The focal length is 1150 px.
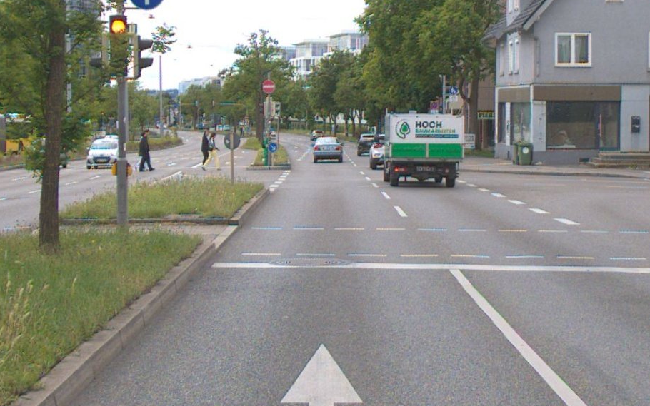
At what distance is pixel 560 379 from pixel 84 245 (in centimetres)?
665

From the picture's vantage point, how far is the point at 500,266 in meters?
14.2

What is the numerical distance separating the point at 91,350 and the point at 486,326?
3.51 metres

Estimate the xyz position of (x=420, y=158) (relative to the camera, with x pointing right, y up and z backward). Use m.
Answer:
(2.80, 1.26, -33.71)

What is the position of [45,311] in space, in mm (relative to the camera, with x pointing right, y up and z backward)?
(-1933, -714, -8060)

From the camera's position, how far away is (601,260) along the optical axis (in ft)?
49.2

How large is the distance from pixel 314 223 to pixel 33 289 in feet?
38.3

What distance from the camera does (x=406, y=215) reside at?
22.5 metres

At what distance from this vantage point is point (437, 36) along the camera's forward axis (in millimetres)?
67643

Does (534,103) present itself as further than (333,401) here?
Yes

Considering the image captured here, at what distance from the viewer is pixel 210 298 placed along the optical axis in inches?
443

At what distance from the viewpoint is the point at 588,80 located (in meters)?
52.9

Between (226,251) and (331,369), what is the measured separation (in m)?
7.85

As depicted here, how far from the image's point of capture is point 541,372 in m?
7.86

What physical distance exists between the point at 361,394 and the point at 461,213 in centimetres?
1622

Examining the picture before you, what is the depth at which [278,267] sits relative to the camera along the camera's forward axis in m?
13.8

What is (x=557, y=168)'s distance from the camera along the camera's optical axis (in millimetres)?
48086

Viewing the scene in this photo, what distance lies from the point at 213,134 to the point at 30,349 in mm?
45231

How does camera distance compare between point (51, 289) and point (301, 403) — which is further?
point (51, 289)

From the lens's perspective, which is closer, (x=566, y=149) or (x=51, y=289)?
(x=51, y=289)

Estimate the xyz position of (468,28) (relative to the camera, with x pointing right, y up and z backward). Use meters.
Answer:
(8.46, 9.77, -67.27)

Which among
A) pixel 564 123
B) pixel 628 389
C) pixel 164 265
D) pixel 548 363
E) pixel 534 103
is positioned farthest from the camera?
pixel 564 123

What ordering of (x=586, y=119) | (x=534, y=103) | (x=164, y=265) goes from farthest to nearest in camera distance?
(x=586, y=119), (x=534, y=103), (x=164, y=265)
